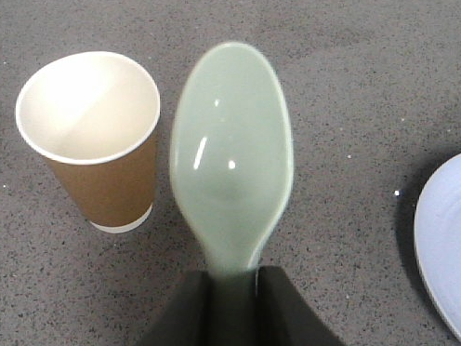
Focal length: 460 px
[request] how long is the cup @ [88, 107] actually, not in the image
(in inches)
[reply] About 4.6 in
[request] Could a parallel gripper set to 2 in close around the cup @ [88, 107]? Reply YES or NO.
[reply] NO
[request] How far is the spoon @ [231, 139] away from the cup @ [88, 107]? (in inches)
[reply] About 9.2 in
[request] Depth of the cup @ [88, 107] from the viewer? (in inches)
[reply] About 13.0 in
